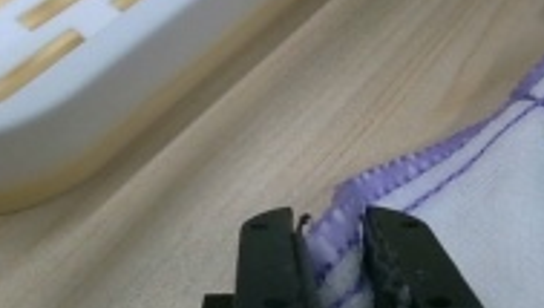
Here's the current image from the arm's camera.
Check the photo: how much farther is point column 539, row 73 than point column 343, row 208?
Around 3.3 cm, I think.
Check the photo: how much farther is point column 531, row 113 than point column 272, row 225?
Around 3.6 cm, I think.
Check the photo: how much farther is point column 105, row 82 than point column 415, row 251?
Around 2.6 cm, I think.
Compute the depth of point column 438, row 191 in camera coordinates.
Its depth is about 11.0 cm.
